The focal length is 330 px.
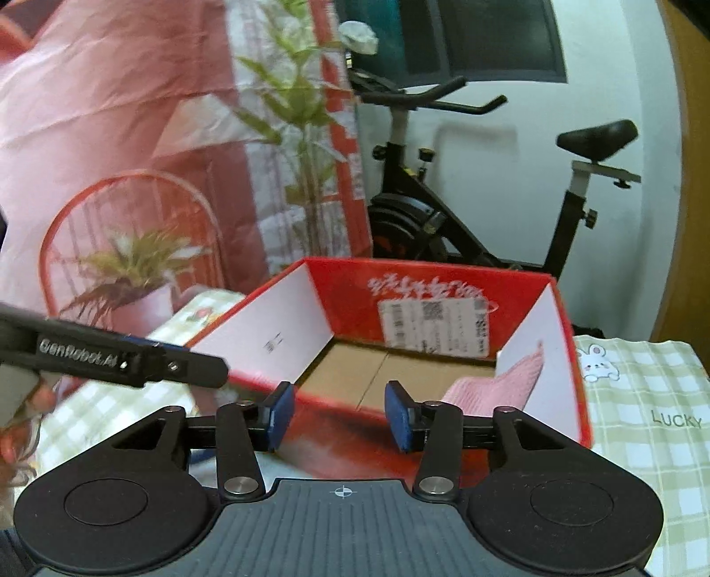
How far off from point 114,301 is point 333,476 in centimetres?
56.8

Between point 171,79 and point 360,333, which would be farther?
point 171,79

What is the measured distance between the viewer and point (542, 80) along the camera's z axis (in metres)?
0.771

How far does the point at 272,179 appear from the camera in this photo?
0.768m

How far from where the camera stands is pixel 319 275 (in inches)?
16.78

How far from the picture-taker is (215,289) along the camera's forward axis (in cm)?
73.4

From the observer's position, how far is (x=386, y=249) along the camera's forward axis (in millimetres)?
1163

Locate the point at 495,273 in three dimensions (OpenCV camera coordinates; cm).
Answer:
(16.7, -3.9, 32.4)

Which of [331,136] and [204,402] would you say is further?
[331,136]

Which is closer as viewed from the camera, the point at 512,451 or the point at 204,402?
the point at 512,451

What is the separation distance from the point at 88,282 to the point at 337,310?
48.4 cm

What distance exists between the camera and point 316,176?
0.865 m

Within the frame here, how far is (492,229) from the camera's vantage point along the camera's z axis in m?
1.143

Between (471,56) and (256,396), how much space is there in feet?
4.780

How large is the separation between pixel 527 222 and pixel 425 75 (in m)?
0.788

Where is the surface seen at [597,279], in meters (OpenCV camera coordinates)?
(0.937, -0.110, 0.927)

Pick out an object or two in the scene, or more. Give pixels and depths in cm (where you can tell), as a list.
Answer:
- tabletop (644, 391)
- box (573, 355): 19.0 cm
- pink cloth (502, 386)

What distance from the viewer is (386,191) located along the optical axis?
1.092m
